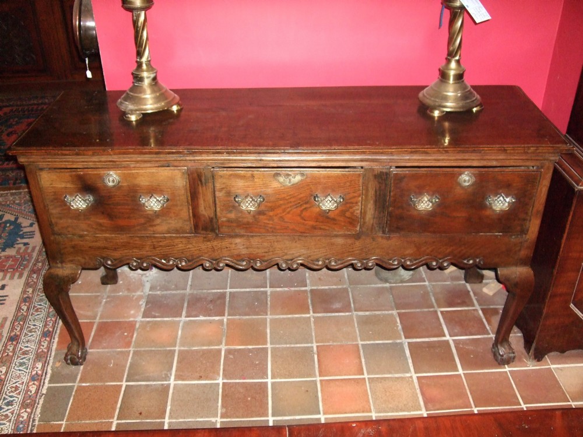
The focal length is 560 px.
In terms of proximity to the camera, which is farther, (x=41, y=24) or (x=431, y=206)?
(x=41, y=24)

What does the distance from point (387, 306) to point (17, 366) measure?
152 centimetres

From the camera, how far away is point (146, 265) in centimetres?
196

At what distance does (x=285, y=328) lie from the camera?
2328 mm

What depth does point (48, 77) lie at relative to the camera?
16.2 feet

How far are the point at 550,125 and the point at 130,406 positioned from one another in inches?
68.5

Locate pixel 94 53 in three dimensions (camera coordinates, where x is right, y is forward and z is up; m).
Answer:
(-0.78, 2.20, 0.65)

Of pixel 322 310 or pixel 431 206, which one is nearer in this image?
pixel 431 206

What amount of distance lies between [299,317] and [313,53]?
110cm

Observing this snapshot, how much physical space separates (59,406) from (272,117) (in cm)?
128

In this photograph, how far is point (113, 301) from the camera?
247 centimetres

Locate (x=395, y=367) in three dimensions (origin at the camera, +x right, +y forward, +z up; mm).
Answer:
(402, 2145, -575)

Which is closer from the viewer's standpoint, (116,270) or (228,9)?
(228,9)

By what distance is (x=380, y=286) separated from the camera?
100 inches

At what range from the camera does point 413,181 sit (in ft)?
5.78

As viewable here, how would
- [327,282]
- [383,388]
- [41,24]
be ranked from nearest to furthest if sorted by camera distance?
1. [383,388]
2. [327,282]
3. [41,24]

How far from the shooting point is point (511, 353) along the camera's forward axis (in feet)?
6.98

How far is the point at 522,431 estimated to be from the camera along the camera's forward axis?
4.15 feet

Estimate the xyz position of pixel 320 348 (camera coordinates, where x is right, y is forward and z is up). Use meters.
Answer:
(0.12, 2.23, -0.52)

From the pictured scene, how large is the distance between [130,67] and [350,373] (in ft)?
4.91

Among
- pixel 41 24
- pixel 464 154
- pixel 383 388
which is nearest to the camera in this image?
pixel 464 154

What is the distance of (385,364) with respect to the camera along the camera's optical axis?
2.16 m

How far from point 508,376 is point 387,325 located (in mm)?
502
